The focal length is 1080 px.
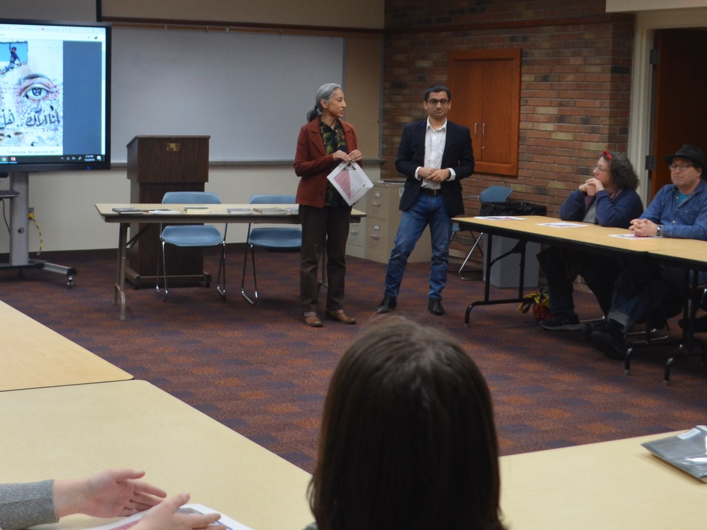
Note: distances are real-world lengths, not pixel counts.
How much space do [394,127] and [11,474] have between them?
29.0 ft

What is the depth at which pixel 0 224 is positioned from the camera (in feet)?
29.7

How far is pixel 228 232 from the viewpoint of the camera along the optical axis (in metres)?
10.2

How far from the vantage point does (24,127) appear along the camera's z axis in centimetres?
869

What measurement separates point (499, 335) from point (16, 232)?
4.12m

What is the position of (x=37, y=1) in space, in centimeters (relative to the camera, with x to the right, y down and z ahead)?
(-271, -226, 894)

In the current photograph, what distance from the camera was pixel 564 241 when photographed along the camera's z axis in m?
6.43

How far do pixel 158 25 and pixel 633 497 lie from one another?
813cm

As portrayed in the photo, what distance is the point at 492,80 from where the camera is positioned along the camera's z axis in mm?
9448

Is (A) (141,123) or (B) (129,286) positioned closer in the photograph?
(B) (129,286)

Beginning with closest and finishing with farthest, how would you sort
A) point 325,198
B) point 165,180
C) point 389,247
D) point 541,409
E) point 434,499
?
point 434,499, point 541,409, point 325,198, point 165,180, point 389,247

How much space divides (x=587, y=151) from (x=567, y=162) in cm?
22

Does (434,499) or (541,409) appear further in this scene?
(541,409)

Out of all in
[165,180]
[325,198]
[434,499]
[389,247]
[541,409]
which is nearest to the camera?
[434,499]

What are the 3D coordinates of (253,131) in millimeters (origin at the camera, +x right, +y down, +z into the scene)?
(-960, -1288, 10311)

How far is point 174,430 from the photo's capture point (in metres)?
2.47

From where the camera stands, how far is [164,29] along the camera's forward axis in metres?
9.62

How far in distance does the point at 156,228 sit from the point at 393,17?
382 centimetres

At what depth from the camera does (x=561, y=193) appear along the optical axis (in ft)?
29.1

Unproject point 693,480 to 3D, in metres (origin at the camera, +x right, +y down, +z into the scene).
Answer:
(0.67, 0.42, 2.30)

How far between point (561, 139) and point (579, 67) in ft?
1.93

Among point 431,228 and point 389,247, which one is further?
point 389,247

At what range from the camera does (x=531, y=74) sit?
9.09 metres
